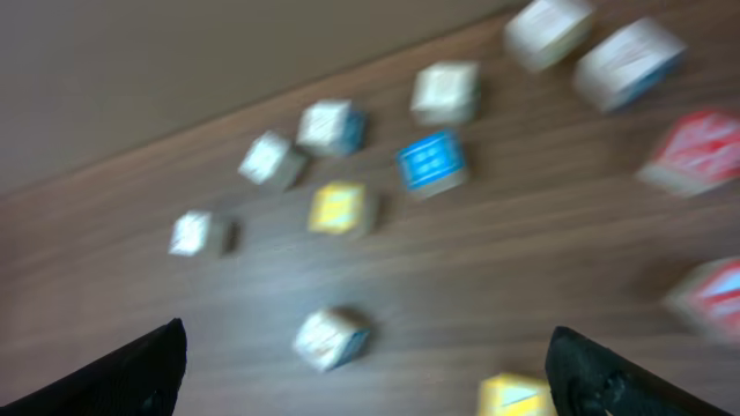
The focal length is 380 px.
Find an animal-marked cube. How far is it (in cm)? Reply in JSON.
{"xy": [332, 123], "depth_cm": 28.5}
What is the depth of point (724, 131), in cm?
19.0
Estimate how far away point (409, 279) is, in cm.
26.8
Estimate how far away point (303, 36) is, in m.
0.286
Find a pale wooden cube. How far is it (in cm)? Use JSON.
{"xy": [273, 163], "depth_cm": 30.0}
